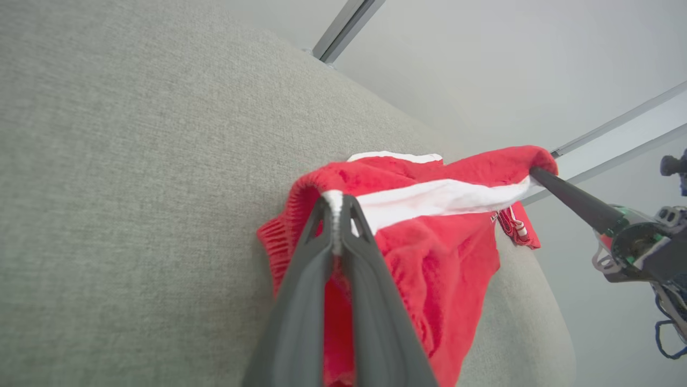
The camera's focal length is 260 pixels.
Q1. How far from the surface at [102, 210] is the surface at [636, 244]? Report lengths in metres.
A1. 0.375 metres

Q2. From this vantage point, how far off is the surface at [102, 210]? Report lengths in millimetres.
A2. 111 millimetres

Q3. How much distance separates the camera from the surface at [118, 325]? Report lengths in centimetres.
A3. 9.7 centimetres

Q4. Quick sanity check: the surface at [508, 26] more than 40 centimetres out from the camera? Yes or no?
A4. yes

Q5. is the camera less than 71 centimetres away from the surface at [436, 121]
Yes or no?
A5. no

